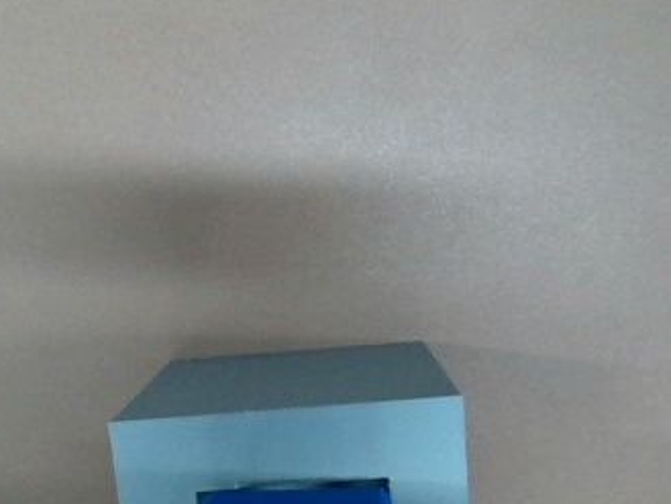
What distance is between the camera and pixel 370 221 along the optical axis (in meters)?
0.271

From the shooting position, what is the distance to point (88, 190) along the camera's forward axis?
0.884 ft

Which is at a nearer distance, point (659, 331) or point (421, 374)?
point (421, 374)

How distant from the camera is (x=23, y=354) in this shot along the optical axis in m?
0.271

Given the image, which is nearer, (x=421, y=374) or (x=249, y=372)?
(x=421, y=374)

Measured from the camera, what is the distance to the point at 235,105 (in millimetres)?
269

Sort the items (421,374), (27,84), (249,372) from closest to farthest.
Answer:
(421,374), (249,372), (27,84)

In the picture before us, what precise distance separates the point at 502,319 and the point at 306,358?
0.229 feet

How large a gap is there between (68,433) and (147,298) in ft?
0.185

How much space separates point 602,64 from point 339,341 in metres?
0.128

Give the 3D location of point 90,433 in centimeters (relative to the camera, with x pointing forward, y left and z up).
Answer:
(27.3, 8.7, -6.4)

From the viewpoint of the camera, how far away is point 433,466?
0.645 feet

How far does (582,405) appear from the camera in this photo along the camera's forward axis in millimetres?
274

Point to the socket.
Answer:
(292, 443)

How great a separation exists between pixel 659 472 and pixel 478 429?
0.226ft

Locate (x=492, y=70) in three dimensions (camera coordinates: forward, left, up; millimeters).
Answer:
(270, -52, 60)

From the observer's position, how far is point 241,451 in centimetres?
19.4

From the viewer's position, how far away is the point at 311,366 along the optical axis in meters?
0.245
